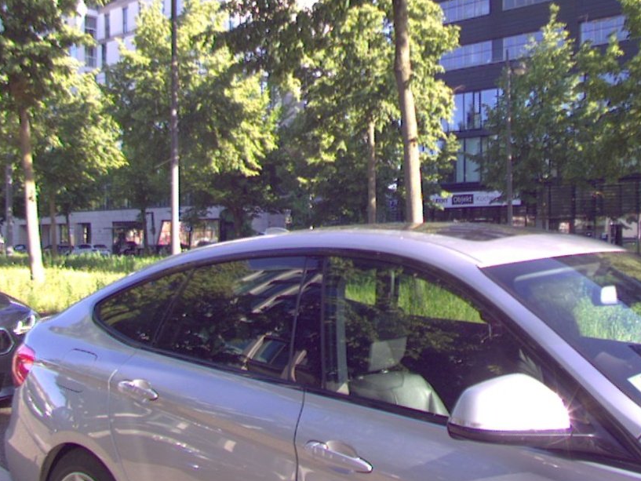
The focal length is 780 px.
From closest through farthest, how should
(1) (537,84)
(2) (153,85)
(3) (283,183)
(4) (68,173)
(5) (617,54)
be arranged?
(5) (617,54) → (2) (153,85) → (1) (537,84) → (4) (68,173) → (3) (283,183)

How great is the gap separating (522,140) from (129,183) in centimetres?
2852

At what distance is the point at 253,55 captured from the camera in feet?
38.4

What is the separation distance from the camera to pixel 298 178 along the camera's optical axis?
40819 mm

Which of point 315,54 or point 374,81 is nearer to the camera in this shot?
point 315,54

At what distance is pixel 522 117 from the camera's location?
3141cm

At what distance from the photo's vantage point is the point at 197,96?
29950 mm

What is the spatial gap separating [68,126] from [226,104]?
10.8 metres

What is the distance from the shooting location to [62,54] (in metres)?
15.7

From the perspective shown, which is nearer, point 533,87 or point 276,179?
point 533,87

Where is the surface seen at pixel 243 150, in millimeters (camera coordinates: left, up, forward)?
(3288, 3784, 33757)

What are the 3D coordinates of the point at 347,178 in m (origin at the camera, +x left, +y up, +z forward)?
(-1.44, 3.26, 42.13)

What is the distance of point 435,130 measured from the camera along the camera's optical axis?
27.3 metres

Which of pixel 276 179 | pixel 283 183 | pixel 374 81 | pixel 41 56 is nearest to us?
pixel 41 56

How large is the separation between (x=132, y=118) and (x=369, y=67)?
10.5m

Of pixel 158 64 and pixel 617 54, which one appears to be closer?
pixel 617 54

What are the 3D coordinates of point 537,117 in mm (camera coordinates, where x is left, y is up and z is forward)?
(-9041, 4977, 32093)

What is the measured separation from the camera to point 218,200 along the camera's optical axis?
43586 mm

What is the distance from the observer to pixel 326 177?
38216mm

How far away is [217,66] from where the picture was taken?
105 feet

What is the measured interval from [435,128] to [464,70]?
2598cm

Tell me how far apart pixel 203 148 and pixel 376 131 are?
23.7ft

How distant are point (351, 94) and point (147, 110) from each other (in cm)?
971
